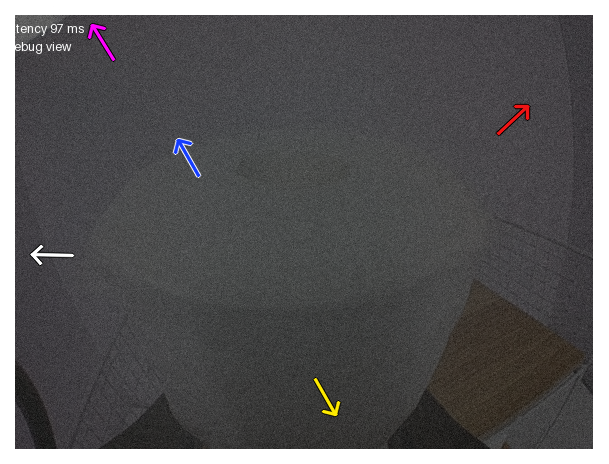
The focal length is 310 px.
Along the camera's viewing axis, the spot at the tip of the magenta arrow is 39 cm out.
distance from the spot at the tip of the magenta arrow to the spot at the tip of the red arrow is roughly 81 cm
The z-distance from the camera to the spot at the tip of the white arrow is 50 cm.
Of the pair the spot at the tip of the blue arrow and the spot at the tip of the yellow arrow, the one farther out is the spot at the tip of the blue arrow.
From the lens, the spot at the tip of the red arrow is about 42 cm away.
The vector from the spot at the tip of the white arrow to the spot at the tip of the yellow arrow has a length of 73 cm.
